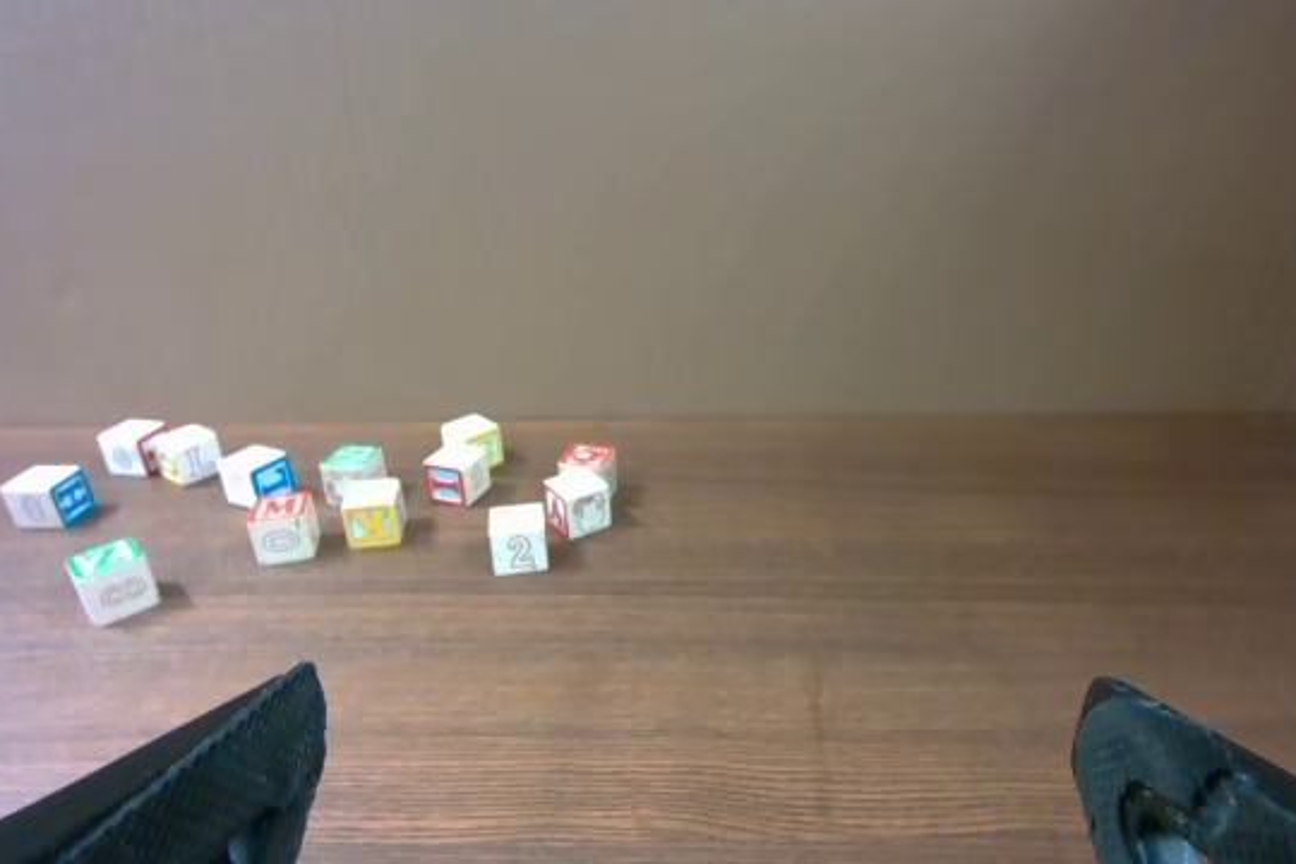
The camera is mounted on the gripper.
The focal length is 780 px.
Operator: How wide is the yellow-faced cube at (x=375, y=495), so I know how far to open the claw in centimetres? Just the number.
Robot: 3.6
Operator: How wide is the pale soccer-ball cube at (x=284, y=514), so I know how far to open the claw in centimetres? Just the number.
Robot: 3.6
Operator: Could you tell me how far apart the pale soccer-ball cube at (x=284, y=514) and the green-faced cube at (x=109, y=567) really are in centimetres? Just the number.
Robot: 8.4
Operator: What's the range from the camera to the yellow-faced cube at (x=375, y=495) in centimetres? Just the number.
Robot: 46.1
